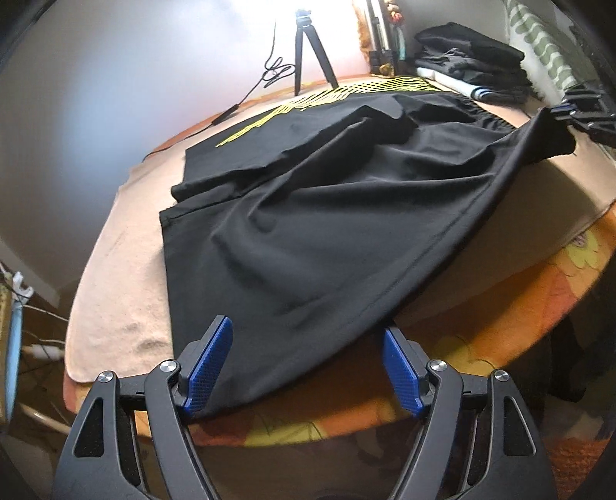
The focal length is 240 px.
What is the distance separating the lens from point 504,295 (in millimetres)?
108

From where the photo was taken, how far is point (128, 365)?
0.14 metres

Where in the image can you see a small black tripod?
[318,50]

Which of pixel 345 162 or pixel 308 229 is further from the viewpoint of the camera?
pixel 345 162

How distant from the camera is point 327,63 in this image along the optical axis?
34.7 centimetres

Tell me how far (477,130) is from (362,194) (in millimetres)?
199

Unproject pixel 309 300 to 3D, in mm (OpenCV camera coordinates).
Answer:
(3, 26, 137)

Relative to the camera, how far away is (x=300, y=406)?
107 mm

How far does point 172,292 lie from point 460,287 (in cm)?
20.6

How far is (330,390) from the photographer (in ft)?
0.36

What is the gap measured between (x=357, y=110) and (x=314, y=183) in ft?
0.31

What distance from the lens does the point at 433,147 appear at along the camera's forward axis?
7.93 inches

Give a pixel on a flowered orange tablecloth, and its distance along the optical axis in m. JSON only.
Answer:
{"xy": [500, 327], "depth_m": 0.100}

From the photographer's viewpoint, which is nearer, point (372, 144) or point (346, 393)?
point (346, 393)

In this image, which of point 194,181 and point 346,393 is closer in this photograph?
point 346,393

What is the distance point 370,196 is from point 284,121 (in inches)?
8.80

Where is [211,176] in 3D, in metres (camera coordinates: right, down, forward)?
(-0.097, -0.083, 0.225)

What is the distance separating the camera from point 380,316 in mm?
112

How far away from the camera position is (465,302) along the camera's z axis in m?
0.12
